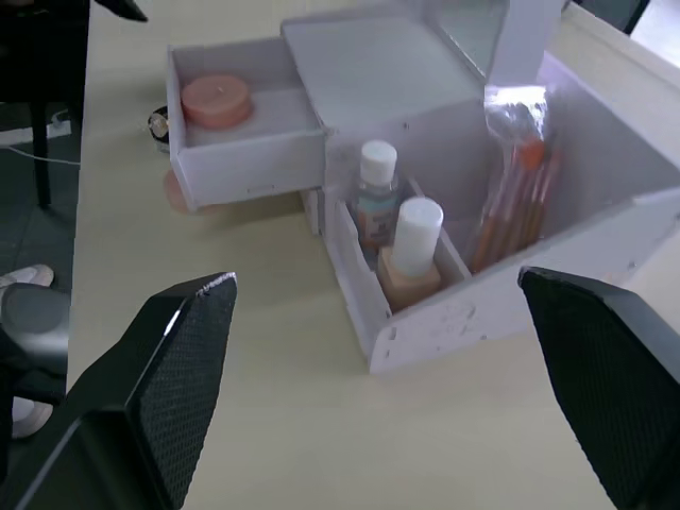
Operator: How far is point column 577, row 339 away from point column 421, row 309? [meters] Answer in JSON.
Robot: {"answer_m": 0.162}
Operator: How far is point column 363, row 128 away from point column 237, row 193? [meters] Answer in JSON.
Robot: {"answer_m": 0.100}
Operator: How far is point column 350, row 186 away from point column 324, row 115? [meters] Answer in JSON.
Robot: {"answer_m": 0.052}
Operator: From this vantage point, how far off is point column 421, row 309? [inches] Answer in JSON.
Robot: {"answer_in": 9.5}
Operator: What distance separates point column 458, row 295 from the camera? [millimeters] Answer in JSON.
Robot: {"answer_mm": 240}
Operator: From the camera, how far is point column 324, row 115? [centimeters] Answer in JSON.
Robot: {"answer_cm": 27.8}
